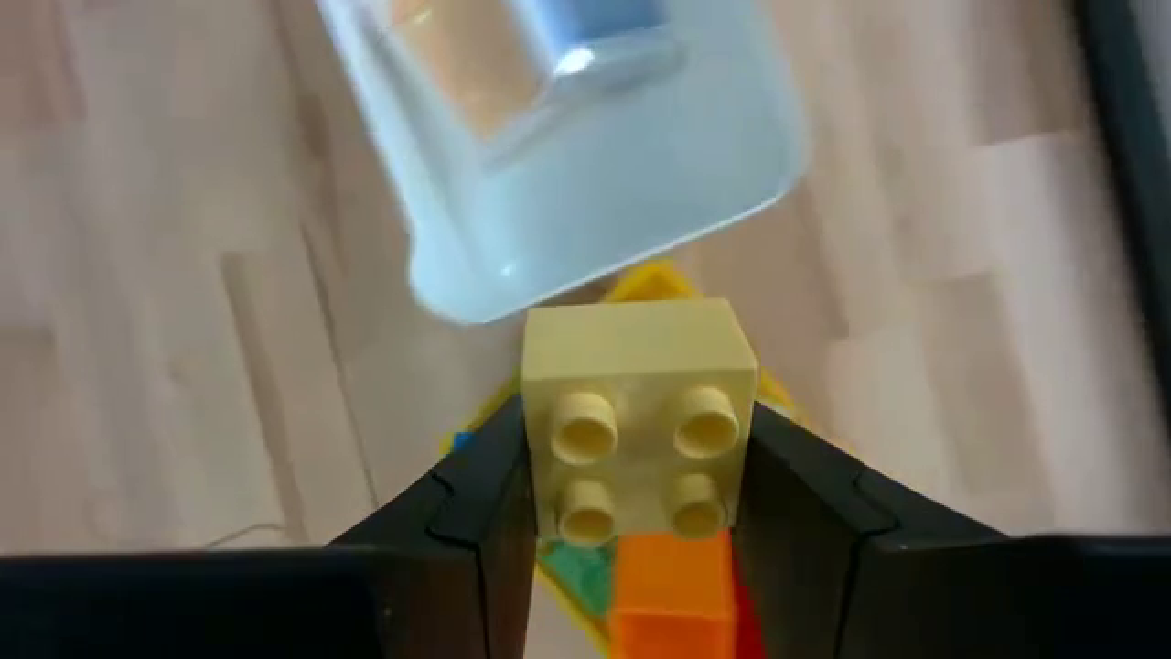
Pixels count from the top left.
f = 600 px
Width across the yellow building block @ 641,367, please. 3.1 cm
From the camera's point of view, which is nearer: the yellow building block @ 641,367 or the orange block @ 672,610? The yellow building block
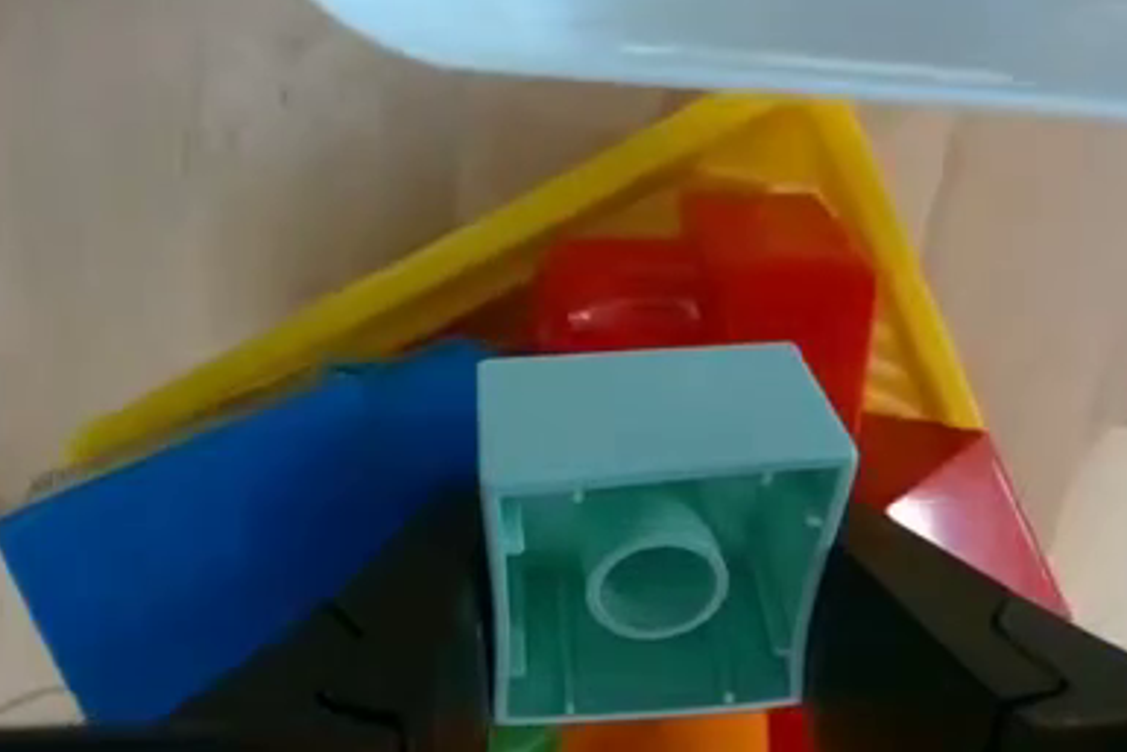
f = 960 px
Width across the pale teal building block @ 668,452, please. 3.0 cm
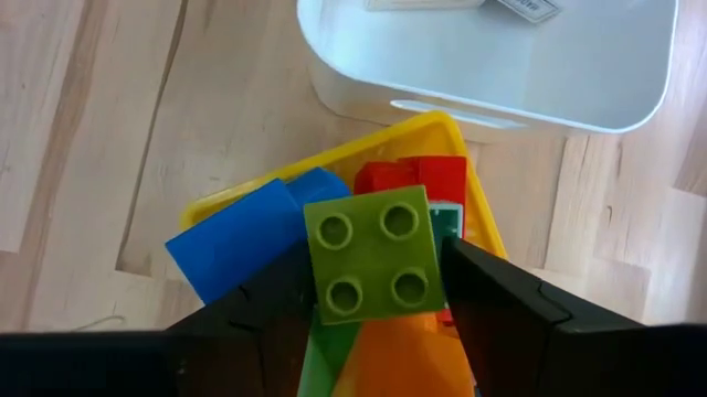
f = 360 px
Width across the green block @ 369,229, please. 3.0 cm
